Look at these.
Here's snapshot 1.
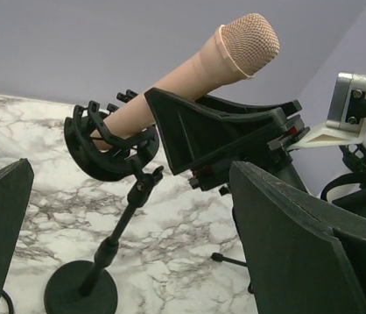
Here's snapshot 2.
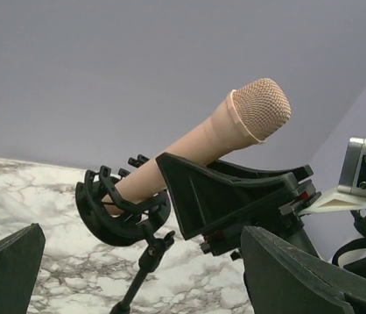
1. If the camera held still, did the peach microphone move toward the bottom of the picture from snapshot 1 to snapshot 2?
Yes.
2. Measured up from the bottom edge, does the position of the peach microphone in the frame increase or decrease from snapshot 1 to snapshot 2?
Decrease.
